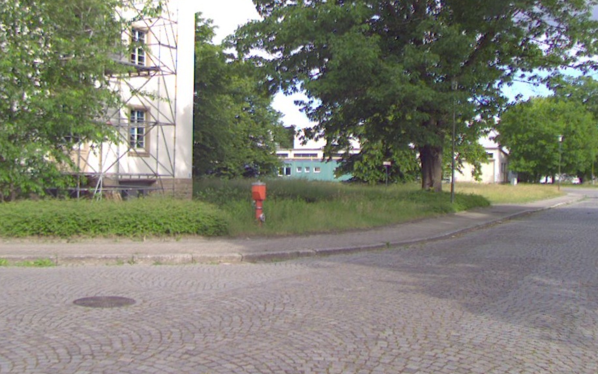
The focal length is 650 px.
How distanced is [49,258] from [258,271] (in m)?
3.82

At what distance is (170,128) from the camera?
1210 inches

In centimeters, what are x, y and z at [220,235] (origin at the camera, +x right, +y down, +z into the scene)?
(-175, 102, 1422)

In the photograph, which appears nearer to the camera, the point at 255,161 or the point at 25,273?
the point at 25,273

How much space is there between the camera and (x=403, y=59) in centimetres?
2527

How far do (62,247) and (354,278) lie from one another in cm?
587

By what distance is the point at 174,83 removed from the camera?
3096 cm

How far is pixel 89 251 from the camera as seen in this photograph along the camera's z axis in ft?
38.4

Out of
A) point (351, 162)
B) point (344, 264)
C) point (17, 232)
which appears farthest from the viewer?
point (351, 162)

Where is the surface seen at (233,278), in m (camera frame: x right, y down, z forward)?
(-0.97, 1.30, 9.53)

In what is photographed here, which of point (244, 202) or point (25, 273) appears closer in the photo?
point (25, 273)

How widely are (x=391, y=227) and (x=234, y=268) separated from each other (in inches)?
324

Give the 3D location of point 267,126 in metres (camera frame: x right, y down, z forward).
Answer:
(-3.16, -5.65, 63.09)

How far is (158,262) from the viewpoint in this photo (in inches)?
459

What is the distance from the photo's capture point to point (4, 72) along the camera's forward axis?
15907mm

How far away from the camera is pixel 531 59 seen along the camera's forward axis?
3210cm

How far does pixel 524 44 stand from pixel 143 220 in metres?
22.2

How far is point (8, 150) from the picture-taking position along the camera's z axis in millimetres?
14533

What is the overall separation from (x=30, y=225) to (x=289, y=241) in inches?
217

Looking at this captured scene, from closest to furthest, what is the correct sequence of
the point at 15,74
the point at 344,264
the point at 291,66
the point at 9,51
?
the point at 344,264 < the point at 9,51 < the point at 15,74 < the point at 291,66

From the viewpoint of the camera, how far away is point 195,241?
13.4 meters

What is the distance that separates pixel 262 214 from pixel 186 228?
260cm

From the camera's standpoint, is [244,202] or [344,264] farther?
[244,202]
